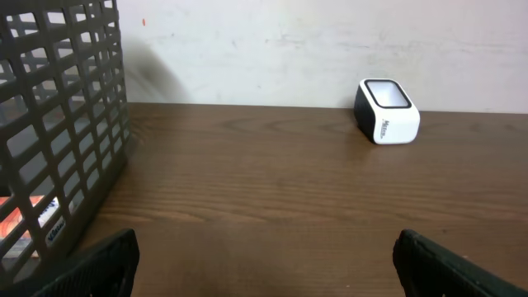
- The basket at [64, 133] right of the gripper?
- no
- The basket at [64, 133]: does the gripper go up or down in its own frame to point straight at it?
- down
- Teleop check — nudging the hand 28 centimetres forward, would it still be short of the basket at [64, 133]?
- no
